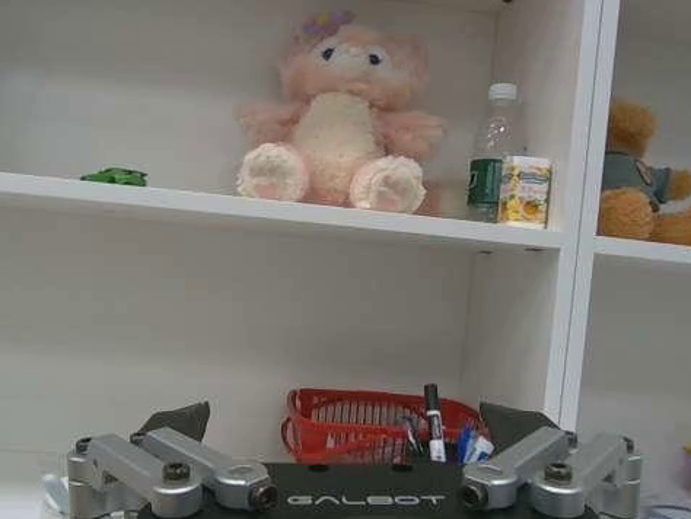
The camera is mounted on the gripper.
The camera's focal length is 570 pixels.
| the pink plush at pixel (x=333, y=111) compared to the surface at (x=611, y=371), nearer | pink plush at pixel (x=333, y=111) |
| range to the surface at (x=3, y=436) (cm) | 72.9 |
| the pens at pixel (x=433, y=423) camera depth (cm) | 61.1 |
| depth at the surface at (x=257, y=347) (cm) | 78.2 |
